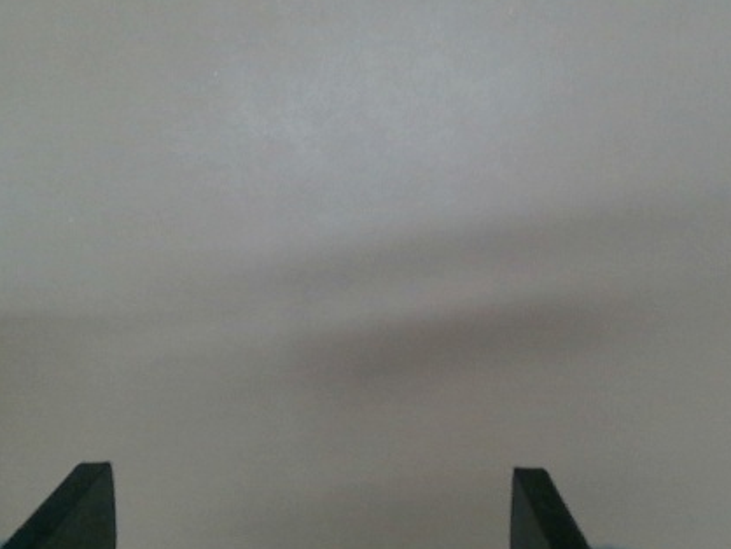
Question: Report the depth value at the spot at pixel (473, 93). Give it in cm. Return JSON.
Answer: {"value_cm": 52.9}

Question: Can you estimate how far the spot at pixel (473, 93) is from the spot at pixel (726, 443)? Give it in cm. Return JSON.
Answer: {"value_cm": 35.7}

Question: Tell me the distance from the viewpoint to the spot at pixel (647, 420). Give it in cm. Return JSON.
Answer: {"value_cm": 56.5}

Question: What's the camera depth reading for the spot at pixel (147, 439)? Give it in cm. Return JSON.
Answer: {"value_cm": 59.1}

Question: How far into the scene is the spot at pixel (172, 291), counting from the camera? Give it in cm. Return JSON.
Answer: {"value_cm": 56.7}

